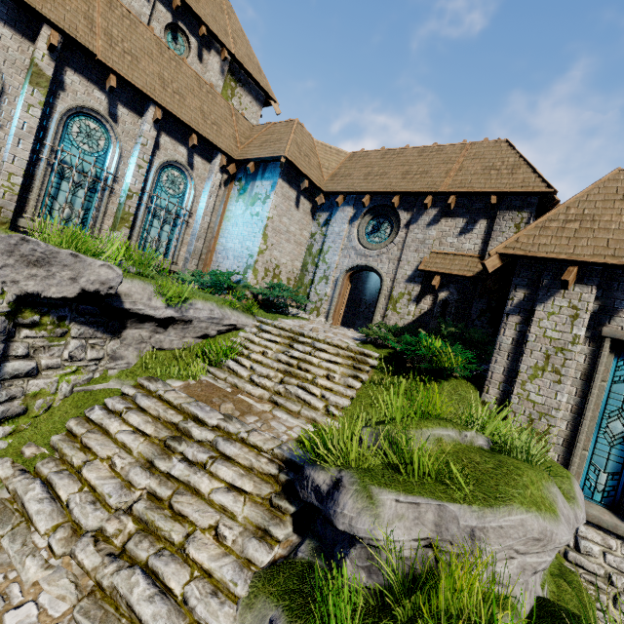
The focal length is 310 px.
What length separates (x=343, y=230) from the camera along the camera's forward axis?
1409 cm

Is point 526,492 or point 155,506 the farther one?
point 155,506

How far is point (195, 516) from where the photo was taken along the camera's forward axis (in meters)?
4.63

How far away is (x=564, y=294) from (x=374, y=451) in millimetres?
5947

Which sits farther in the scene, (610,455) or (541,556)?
(610,455)

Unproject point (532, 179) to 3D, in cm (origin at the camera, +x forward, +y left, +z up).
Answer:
(1038, -735, 440)

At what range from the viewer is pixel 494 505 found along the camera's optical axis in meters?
3.42

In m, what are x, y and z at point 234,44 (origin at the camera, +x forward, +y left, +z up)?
(16.52, 4.10, 14.17)

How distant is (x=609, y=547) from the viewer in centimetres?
604

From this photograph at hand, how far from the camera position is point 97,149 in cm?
1035

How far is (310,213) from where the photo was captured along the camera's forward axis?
15062 mm

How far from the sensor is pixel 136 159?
1088 cm

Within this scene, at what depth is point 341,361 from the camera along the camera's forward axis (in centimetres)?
891

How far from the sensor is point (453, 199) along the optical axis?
11.3 metres

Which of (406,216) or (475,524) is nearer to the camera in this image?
(475,524)

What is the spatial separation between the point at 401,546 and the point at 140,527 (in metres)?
3.79

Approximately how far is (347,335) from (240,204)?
25.3ft

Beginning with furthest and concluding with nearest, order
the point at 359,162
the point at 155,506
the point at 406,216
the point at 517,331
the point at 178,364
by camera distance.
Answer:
the point at 359,162 > the point at 406,216 > the point at 178,364 > the point at 517,331 > the point at 155,506

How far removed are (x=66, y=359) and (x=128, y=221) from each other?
6.27m

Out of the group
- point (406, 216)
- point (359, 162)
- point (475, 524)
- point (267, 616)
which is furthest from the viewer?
point (359, 162)

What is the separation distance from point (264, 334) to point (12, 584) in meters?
7.15

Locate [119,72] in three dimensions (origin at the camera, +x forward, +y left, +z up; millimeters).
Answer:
(9836, 6071, 7546)

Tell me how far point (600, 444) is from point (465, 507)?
5.47 meters
